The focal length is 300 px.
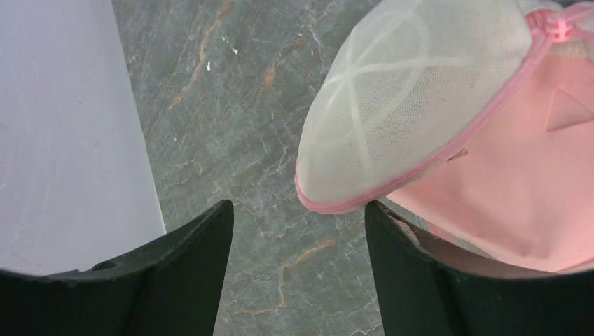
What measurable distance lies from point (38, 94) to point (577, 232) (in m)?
0.613

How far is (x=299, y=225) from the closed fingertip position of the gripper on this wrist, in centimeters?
15.4

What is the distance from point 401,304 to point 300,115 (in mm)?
212

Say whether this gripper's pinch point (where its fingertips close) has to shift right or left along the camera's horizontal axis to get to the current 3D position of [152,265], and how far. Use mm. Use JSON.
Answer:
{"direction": "left", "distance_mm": 34}

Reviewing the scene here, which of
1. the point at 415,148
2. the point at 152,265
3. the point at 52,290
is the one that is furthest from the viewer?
the point at 415,148

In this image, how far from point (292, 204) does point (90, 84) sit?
0.424 meters

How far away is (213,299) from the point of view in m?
0.112

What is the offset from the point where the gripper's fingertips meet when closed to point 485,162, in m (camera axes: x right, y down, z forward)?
(0.111, -0.023, 0.029)

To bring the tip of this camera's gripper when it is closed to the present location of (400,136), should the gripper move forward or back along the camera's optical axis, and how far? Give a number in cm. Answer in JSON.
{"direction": "back", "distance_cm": 2.3}

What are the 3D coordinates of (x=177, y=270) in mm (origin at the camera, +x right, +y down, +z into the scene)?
(-33, 27, 80)

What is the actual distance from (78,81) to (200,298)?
1.742 ft

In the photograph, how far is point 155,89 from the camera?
1.386ft

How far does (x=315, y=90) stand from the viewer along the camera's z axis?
10.55 inches

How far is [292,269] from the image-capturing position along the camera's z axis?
0.310 metres

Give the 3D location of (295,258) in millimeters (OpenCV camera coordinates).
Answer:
(-7, 91, 307)

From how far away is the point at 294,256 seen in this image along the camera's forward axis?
306 mm

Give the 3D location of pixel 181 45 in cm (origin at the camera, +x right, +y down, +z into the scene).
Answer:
(-15.1, -15.5, 37.5)

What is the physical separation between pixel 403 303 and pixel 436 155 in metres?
0.061

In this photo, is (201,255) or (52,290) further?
(201,255)

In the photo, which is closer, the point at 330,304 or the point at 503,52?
the point at 503,52

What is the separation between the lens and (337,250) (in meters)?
0.274

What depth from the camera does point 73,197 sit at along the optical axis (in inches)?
17.37

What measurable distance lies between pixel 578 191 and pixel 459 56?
109 millimetres

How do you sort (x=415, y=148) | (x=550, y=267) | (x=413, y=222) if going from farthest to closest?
1. (x=413, y=222)
2. (x=550, y=267)
3. (x=415, y=148)

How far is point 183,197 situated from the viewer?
41.4 centimetres

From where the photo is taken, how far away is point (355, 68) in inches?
5.69

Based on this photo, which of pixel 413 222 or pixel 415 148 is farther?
pixel 413 222
